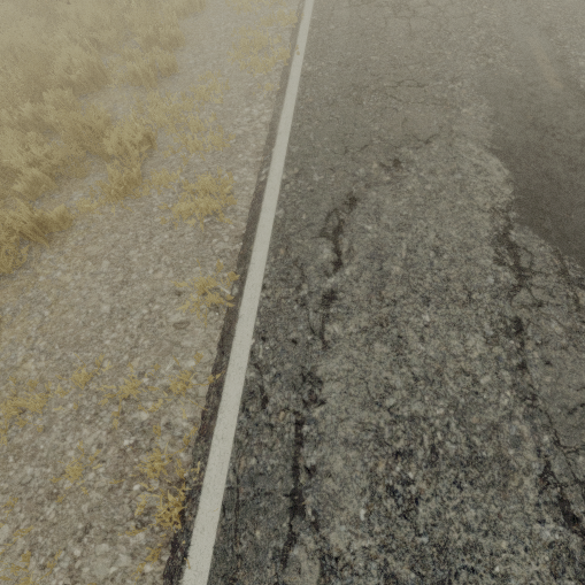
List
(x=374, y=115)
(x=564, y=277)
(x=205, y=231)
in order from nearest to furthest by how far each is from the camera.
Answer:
(x=564, y=277) < (x=205, y=231) < (x=374, y=115)

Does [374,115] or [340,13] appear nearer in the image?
[374,115]

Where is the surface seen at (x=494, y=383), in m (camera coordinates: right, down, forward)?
(1.58, 0.71, 2.75)

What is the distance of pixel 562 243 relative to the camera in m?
3.44

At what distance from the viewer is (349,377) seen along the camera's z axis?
9.62ft

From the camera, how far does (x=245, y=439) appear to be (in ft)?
9.12

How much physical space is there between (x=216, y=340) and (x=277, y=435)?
43.0 inches

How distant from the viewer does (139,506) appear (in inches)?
104

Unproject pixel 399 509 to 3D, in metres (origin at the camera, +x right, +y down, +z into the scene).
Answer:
(0.72, 1.46, 2.36)

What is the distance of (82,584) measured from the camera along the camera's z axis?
249cm

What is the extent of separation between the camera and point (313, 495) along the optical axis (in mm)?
2484

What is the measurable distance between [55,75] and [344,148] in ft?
17.2

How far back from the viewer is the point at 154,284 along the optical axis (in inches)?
155

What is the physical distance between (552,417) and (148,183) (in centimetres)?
489

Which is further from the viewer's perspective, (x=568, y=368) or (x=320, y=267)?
(x=320, y=267)

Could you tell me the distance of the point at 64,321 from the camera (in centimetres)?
375

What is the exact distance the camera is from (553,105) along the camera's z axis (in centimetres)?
470

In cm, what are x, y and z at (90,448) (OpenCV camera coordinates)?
(-163, 127, 302)

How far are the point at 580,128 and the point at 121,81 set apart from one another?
6.73 metres

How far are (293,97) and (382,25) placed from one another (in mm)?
2470

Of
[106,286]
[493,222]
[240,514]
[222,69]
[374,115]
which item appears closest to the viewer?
[240,514]

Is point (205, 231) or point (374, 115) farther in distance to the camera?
point (374, 115)

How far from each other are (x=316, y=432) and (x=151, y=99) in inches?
212
